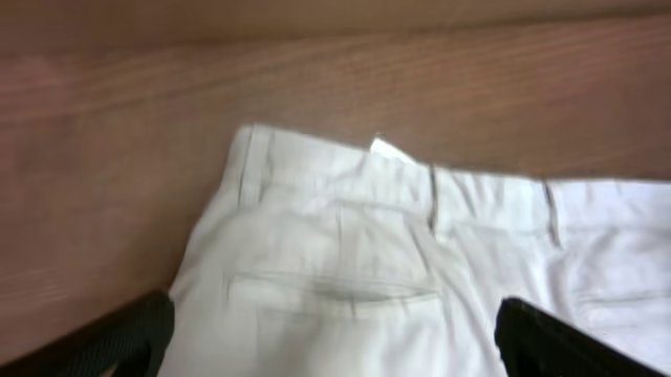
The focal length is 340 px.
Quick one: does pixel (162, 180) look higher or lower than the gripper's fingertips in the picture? Higher
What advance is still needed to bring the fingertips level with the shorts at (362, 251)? 129 millimeters
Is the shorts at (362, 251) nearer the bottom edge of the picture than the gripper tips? No
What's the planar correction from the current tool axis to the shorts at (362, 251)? Right by 19 millimeters / down by 76 millimeters
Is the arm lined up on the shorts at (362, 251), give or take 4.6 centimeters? No
